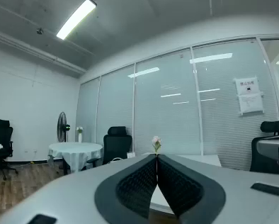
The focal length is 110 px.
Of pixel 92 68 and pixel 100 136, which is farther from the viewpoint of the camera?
pixel 92 68

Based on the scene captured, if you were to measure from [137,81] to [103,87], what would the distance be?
98.8 centimetres

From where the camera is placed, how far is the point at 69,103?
10.138ft

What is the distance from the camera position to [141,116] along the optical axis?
180.0 cm

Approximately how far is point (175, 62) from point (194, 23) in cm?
91.7

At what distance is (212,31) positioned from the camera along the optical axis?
1.211 m

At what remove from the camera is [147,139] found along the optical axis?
5.580ft

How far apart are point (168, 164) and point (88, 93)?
10.456ft

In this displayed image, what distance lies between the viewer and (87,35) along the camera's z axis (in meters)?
2.641

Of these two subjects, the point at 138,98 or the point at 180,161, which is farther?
the point at 138,98

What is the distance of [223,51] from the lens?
3.669ft

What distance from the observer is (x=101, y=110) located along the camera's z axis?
2455mm

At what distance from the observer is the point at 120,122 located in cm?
207.2

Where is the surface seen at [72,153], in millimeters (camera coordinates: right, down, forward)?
(-1003, 620, 1474)

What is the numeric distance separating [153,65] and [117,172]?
1.947 metres

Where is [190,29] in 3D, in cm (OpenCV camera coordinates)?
(86.8, -147.7, 143.0)

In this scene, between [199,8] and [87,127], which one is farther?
[87,127]
